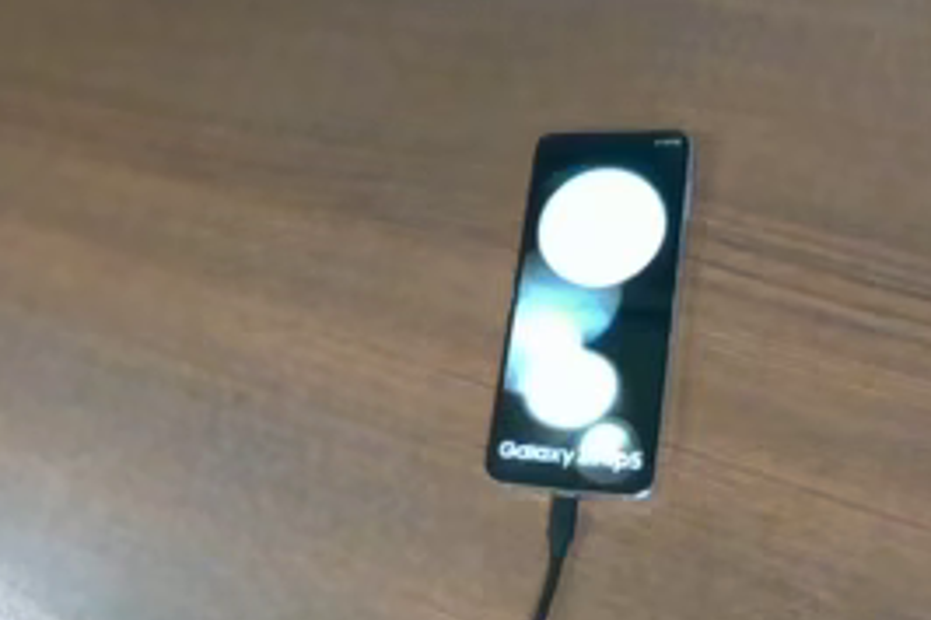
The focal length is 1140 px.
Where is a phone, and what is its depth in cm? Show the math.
Pixel: (610, 183)
Edges: (513, 297), (673, 317)
Apparent span = √((673 - 513)² + (317 - 297)²) = 161 px
Real span ≈ 6.9 cm
Distance from the camera = focal length × real span / apparent span = 1140 × 6.9 / 161 = 48.9 cm
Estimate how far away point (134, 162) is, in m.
0.619
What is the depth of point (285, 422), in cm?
52.1
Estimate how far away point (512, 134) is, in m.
0.543
